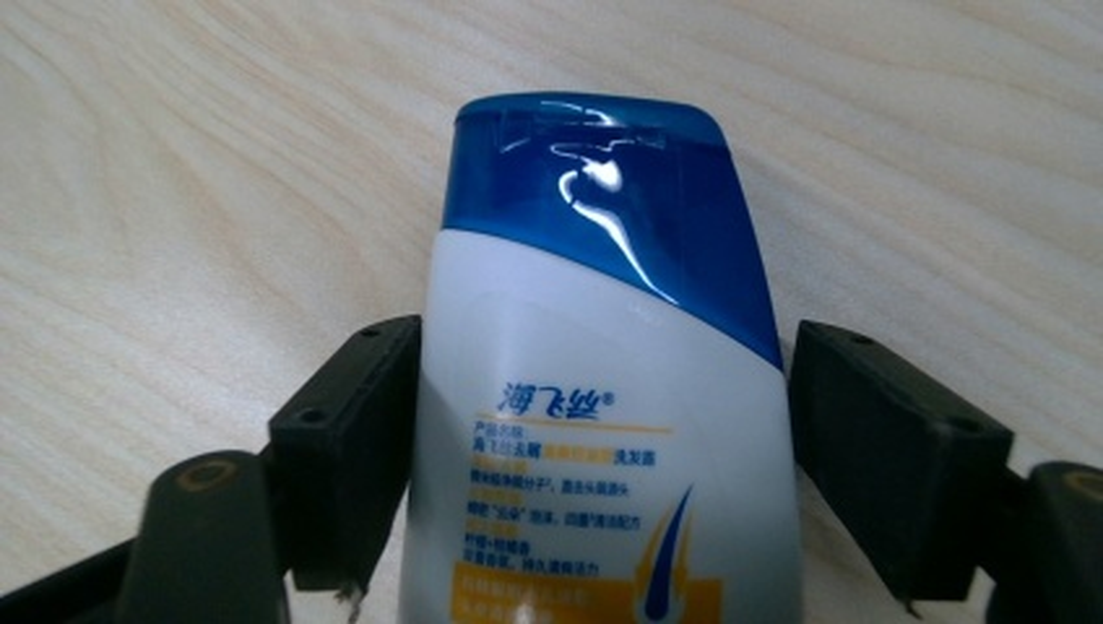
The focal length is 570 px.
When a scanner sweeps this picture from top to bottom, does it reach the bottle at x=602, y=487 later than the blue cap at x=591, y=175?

Yes.

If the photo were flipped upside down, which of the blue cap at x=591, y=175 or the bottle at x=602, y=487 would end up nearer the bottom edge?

The blue cap.

